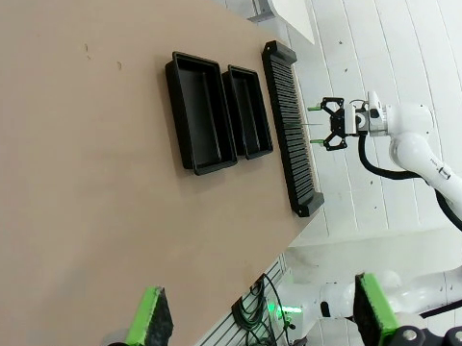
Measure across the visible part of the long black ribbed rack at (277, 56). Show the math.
Physical size ≈ 47.2 cm
Edges: (276, 41), (309, 216)
Size in the image = √((309 - 276)² + (216 - 41)²) = 178 px
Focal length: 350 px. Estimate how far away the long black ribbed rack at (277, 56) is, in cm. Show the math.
Distance from the camera = focal length × physical size / size in the image = 350 × 47.2 / 178 = 92.8 cm
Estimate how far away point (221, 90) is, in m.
0.604
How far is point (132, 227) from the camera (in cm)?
40.0
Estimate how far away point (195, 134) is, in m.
0.557
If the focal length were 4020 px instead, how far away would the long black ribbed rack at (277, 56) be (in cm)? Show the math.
Distance from the camera = focal length × physical size / size in the image = 4020 × 47.2 / 178 = 1066.0 cm
